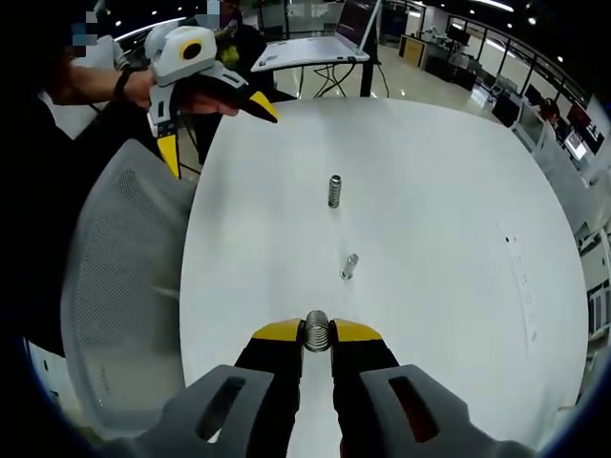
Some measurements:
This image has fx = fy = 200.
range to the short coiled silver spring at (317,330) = 4.2 inches
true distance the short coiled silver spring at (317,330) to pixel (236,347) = 6.5 inches
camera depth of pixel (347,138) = 14.9 inches
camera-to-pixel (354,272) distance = 9.9 inches
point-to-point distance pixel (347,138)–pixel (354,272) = 10.8 inches
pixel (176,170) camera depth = 6.1 inches
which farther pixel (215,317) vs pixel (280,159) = Pixel (280,159)
